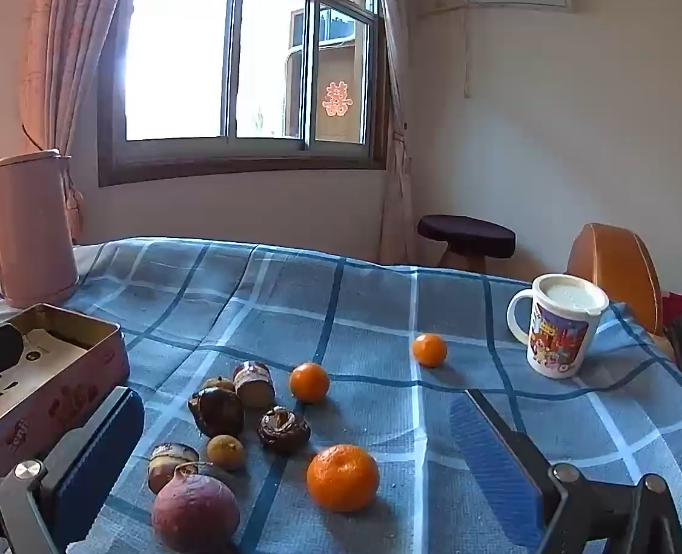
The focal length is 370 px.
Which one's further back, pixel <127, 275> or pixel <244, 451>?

Pixel <127, 275>.

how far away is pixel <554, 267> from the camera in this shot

About 85.6 inches.

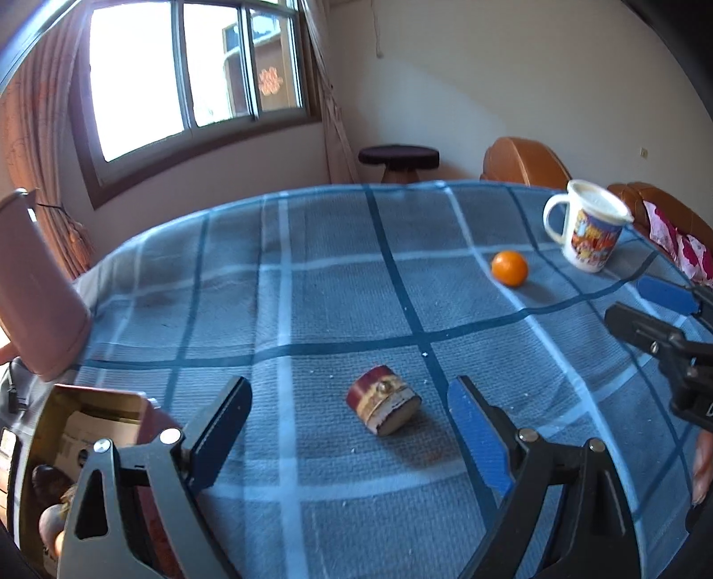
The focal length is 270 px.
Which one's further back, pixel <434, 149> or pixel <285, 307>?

Pixel <434, 149>.

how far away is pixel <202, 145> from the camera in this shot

About 39.5 inches.

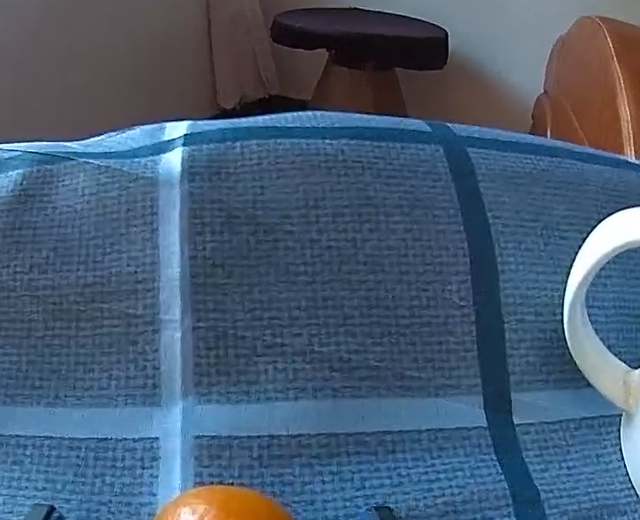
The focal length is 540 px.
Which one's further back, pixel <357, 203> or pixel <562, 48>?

Pixel <562, 48>.

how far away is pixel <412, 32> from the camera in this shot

About 65.8 inches.

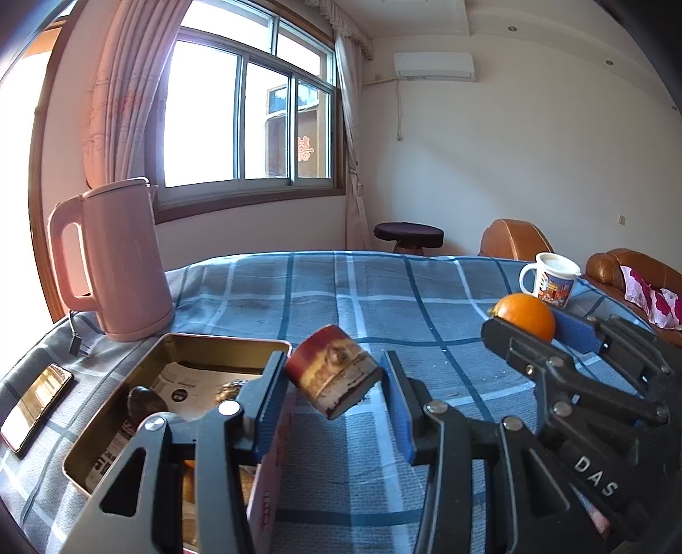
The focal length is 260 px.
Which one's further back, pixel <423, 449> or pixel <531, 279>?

Pixel <531, 279>.

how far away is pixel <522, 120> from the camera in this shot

About 59.9 inches.

